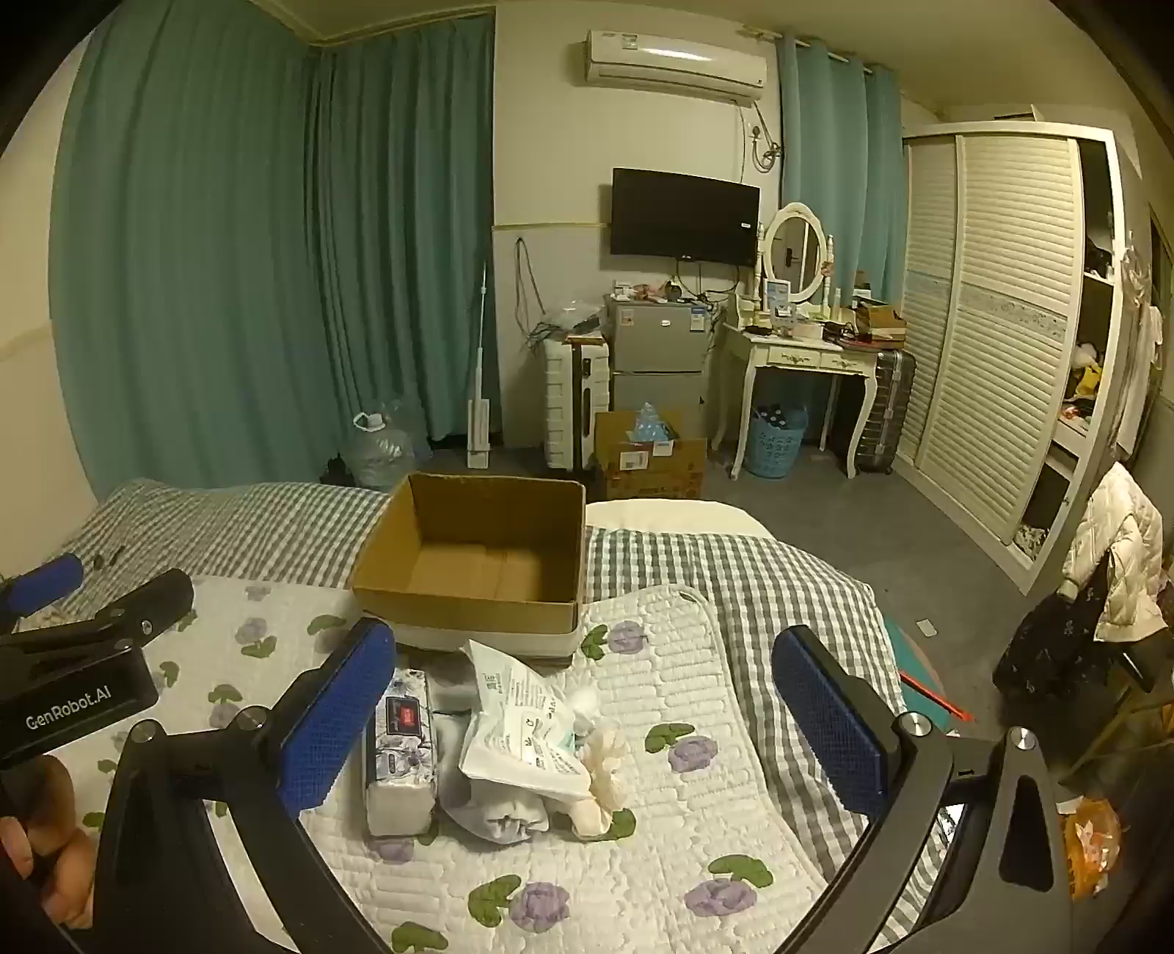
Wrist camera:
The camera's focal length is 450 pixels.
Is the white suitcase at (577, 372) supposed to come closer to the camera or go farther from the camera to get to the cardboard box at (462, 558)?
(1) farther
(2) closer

2

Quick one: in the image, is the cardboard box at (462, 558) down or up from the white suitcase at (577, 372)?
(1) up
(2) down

2

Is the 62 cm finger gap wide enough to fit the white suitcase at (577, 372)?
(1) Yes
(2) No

1

